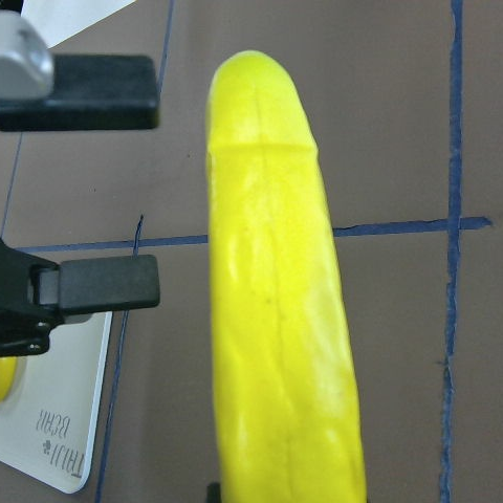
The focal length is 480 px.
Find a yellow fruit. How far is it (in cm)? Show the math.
Pixel: (284, 379)
Edges: (211, 285), (337, 274)
Size in pixels = sqrt((337 - 211)**2 + (285 - 274)**2) = 126 px
Actual size ~ 3.5 cm
Distance = focal length * actual size / size in pixels = 480 * 3.5 / 126 = 13.3 cm
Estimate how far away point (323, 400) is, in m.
0.121
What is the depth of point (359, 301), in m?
0.428
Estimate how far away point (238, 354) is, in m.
0.126
